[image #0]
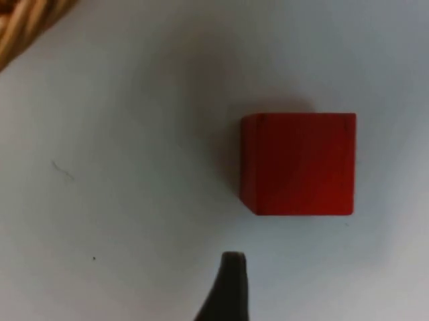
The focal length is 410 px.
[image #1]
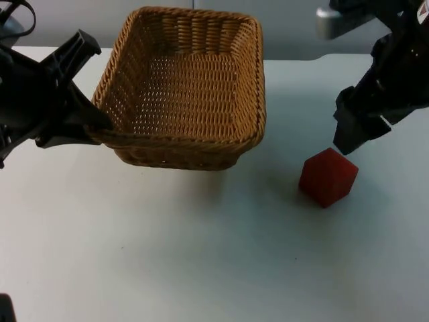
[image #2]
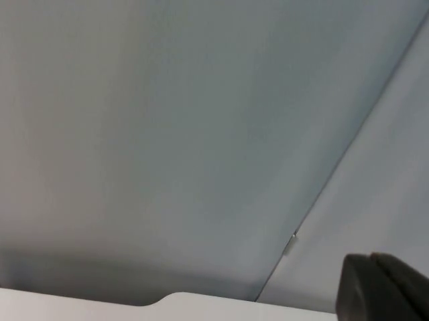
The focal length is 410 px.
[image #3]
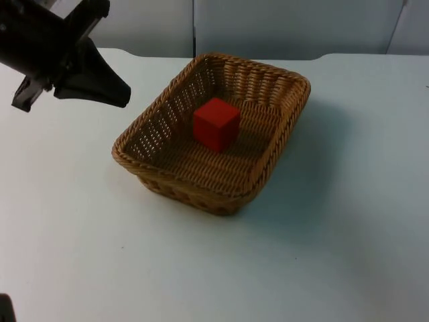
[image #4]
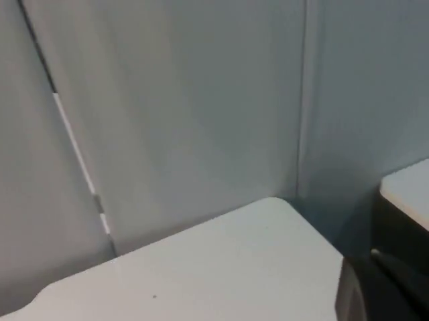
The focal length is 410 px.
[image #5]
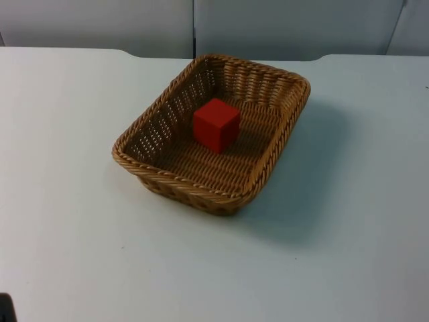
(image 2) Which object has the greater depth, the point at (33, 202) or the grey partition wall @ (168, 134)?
the point at (33, 202)

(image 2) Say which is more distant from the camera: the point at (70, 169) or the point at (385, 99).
the point at (70, 169)

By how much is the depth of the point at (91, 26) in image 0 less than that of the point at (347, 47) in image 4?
47.9 cm

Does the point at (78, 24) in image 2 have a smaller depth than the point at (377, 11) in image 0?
no

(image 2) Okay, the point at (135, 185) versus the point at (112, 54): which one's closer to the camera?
the point at (112, 54)

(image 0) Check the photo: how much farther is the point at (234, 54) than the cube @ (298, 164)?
~4.4 cm

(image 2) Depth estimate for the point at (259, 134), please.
~40.0 cm

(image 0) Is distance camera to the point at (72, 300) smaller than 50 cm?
yes

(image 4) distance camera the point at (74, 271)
~75.5 cm

